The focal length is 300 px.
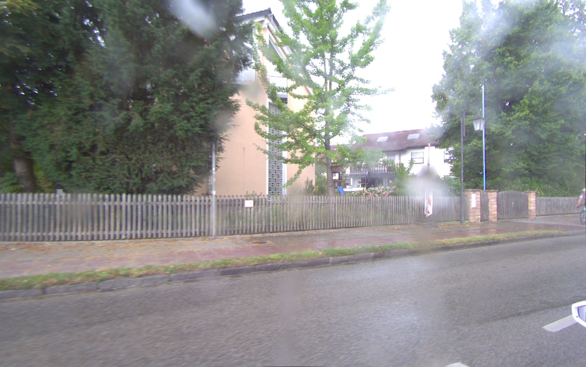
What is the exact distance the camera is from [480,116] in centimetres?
1470

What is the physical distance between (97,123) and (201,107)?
2.20 meters

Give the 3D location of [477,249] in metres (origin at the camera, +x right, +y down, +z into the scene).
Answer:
(4.58, 1.53, 7.54)

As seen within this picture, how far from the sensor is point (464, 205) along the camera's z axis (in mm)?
13246

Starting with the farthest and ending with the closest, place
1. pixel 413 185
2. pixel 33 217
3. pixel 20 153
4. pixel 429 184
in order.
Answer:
pixel 413 185
pixel 429 184
pixel 20 153
pixel 33 217

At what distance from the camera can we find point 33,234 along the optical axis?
646cm

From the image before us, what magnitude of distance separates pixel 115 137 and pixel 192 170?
2.12 meters

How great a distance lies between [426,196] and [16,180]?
12.5 m

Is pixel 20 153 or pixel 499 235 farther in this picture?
pixel 499 235

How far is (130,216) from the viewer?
684cm

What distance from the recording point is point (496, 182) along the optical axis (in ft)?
55.3

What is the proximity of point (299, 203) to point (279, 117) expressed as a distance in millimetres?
2580

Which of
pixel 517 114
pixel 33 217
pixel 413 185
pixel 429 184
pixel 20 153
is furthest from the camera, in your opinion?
pixel 517 114

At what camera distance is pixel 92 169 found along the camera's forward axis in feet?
22.3

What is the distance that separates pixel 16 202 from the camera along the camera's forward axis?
637 cm

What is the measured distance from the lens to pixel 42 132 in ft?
20.7

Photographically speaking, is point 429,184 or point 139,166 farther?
point 429,184

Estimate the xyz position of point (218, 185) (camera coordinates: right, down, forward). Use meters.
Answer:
(-3.67, -0.01, 14.36)

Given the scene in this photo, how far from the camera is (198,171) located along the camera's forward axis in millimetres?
8158

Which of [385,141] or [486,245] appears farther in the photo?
[385,141]

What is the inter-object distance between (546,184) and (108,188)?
22.8m

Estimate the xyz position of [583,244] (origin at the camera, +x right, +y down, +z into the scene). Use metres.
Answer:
(7.95, 1.55, 8.28)

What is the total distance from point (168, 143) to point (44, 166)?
261cm
